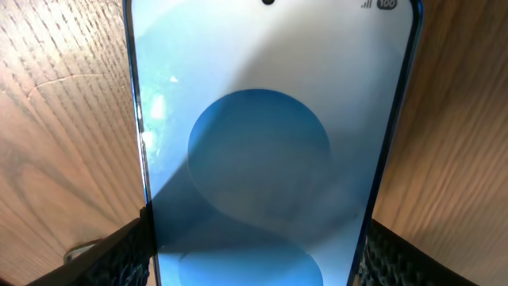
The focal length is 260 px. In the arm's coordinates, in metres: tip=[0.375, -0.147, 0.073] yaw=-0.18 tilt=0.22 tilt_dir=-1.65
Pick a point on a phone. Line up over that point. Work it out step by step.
Phone: pixel (262, 119)
Where the gripper would land: (253, 234)
Offset right in the picture ≈ 0.003 m
Offset up in the picture ≈ 0.045 m
Picture right, in the arm's axes = (cos(yaw), sin(yaw)) = (cos(-0.18), sin(-0.18)) = (0.984, -0.179)
Picture up, in the arm's axes = (-sin(yaw), cos(yaw)) = (0.179, 0.984)
Move = offset right × picture right + offset up × picture up = 0.003 × (0.984, -0.179) + 0.045 × (0.179, 0.984) = (0.011, 0.044) m
Target = tip + move = (0.375, -0.147) + (0.011, 0.044) = (0.386, -0.103) m
Distance to move = √(0.011² + 0.044²) = 0.045 m
Lined up already (within 0.02 m)? 0.045 ≥ 0.02, so no
